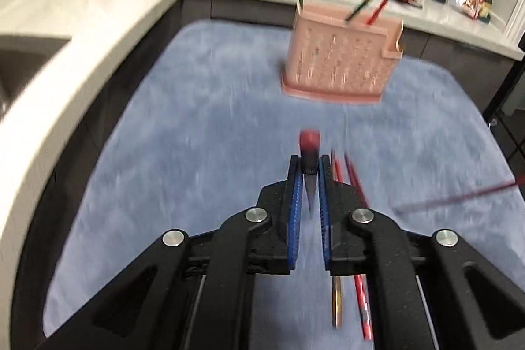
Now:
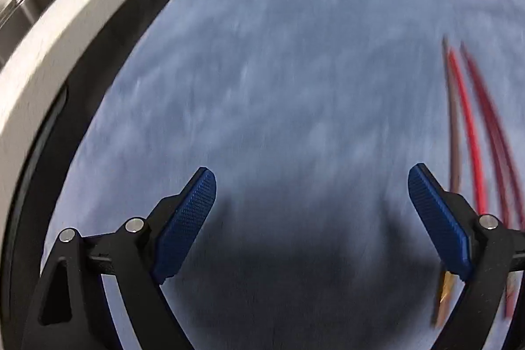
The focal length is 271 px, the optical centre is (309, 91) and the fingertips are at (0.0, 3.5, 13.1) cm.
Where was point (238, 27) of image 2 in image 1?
[189, 140]
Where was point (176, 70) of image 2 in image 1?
[149, 172]
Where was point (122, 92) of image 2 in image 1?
[105, 184]
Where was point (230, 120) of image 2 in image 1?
[193, 211]
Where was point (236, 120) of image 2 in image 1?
[197, 211]
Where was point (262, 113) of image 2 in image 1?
[214, 207]
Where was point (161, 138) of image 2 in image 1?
[146, 222]
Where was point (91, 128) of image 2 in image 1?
[83, 209]
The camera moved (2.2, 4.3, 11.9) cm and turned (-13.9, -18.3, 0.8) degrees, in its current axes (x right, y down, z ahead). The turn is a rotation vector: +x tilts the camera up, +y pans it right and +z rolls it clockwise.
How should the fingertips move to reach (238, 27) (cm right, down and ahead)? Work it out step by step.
Match in image 1: (189, 140)
Lens distortion: too large to triangulate
Depth ≈ 24.7 cm
Right of the camera ≈ -6.8 cm
Down from the camera ≈ -6.1 cm
Offset = (right, down, depth) − fingertips = (-6.8, -6.1, 24.7) − (0.0, 3.5, 13.1) = (-6.8, -9.6, 11.6) cm
Between the fingers? no
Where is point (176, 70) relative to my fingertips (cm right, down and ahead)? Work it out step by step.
Match in image 1: (149, 172)
Lens distortion: too large to triangulate
Depth ≈ 21.6 cm
Right of the camera ≈ -11.6 cm
Down from the camera ≈ -1.8 cm
Offset = (right, down, depth) − fingertips = (-11.6, -1.8, 21.6) − (0.0, 3.5, 13.1) = (-11.6, -5.3, 8.5) cm
Between the fingers? no
